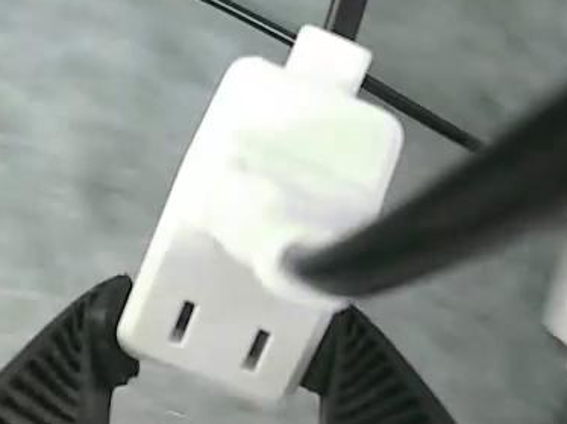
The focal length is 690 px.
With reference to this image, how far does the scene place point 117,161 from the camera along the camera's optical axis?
0.661ft

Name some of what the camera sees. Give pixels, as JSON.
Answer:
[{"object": "white outlet socket", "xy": [269, 205]}, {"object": "black cord", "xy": [511, 158]}]

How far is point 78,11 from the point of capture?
0.641 feet

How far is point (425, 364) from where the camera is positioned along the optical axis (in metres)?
0.209

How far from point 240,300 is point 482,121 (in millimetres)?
117

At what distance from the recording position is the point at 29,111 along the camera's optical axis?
0.652ft

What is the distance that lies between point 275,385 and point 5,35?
14.0 centimetres

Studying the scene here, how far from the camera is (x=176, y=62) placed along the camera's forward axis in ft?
0.651

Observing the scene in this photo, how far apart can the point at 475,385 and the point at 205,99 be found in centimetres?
11.6

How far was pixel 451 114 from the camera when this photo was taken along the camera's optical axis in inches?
7.90

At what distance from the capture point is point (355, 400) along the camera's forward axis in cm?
10.0

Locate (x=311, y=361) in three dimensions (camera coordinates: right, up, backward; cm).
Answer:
(0.5, -2.4, -11.4)

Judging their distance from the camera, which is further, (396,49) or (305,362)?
(396,49)

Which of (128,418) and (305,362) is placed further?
(128,418)

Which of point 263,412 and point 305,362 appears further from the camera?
point 263,412

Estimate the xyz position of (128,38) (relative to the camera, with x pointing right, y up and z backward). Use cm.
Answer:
(-4.5, 5.1, -19.7)

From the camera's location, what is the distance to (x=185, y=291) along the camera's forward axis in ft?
0.358

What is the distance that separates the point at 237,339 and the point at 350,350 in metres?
0.018
